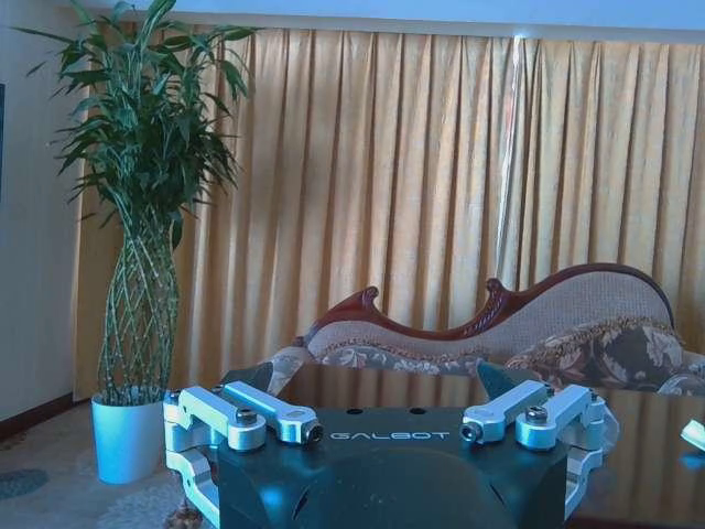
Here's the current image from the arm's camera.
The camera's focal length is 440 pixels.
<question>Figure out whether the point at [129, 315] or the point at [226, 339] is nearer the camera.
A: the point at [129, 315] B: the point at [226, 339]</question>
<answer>A</answer>
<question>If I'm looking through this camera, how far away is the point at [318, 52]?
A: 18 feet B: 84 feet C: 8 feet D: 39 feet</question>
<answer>C</answer>
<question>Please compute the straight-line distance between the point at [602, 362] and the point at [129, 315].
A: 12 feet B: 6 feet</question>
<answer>B</answer>
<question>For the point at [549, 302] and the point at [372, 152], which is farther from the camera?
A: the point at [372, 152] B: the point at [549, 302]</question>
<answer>A</answer>
